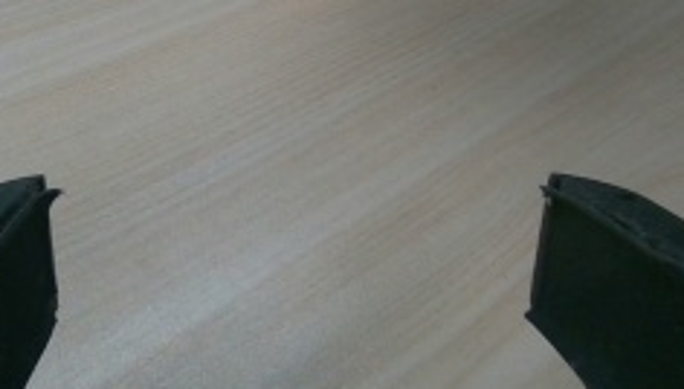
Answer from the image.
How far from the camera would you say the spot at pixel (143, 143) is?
Roughly 15.5 centimeters

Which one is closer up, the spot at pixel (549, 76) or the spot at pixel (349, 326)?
The spot at pixel (349, 326)

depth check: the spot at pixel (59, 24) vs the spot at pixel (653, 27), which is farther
The spot at pixel (653, 27)

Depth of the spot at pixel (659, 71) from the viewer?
Roughly 22.8 centimeters

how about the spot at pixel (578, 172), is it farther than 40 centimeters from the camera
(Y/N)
N

